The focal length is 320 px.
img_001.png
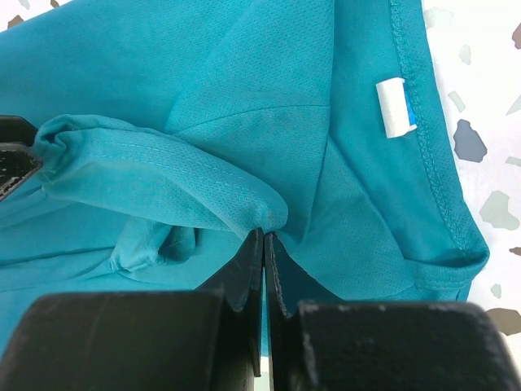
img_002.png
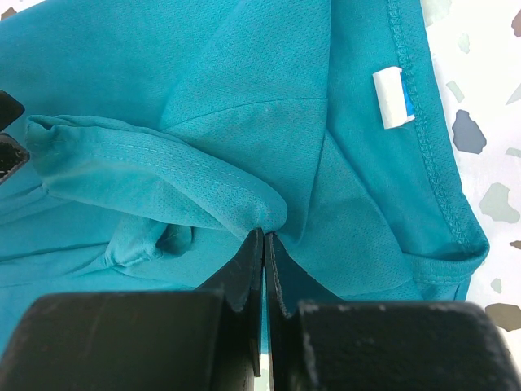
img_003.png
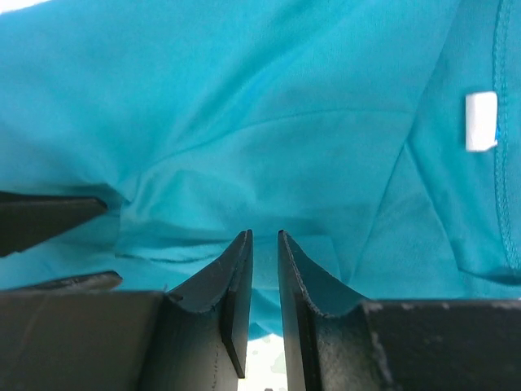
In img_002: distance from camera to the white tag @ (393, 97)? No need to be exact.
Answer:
It's about 6 inches away.
